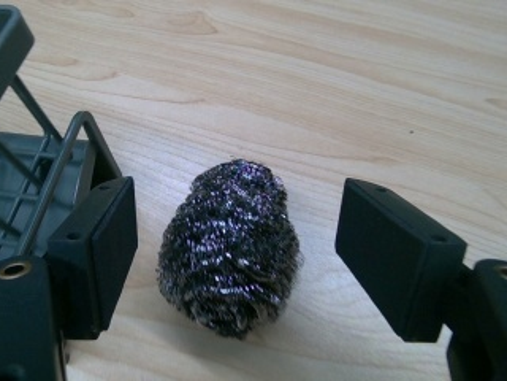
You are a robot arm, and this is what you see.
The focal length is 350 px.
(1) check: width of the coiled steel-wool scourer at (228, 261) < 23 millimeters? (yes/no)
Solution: No.
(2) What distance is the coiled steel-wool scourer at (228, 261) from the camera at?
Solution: 113 millimeters.
